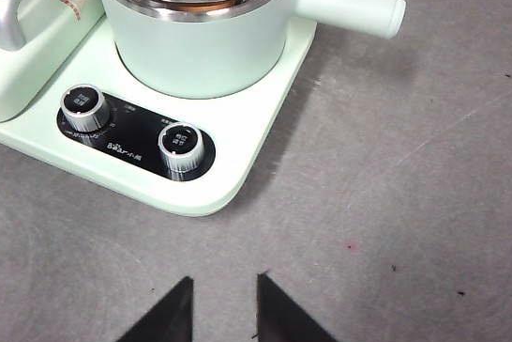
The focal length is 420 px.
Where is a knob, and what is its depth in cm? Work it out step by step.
Location: (85, 107)
Edges: (74, 86), (96, 129)
Size in the image = √((96 − 74)² + (129 − 86)²) = 48 px
Physical size ≈ 3.7 cm
Depth = focal length × physical size / size in the image = 420 × 3.7 / 48 = 32.4 cm
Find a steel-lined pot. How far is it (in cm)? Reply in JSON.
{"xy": [206, 54], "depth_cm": 31.1}
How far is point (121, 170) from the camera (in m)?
0.322
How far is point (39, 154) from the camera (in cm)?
34.1
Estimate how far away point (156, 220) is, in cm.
36.2
